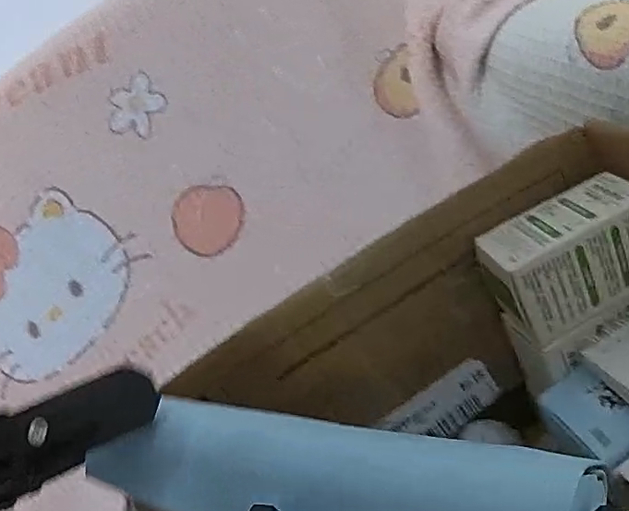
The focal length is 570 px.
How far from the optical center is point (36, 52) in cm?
47.5

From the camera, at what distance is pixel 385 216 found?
1.721 ft

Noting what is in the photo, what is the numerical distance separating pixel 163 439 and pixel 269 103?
0.409 meters

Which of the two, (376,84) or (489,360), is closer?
(489,360)

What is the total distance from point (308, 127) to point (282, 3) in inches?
4.88

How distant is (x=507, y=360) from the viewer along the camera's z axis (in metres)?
0.327

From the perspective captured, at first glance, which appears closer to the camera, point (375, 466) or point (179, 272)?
point (375, 466)

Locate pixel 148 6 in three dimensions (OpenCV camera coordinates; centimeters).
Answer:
(-16.3, -23.5, 48.3)

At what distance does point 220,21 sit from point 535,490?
49.7cm

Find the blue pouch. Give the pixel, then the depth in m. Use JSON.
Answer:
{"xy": [362, 506], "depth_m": 0.112}

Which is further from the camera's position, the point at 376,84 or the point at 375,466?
the point at 376,84

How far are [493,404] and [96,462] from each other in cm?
25.0

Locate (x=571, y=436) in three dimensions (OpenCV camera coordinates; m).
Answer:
(0.121, 0.085, 0.241)

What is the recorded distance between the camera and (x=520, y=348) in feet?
1.018

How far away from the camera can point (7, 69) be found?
48.2 centimetres

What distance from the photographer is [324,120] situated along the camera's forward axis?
51.8 cm

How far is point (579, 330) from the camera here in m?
0.270

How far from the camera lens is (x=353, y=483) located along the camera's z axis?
115 millimetres
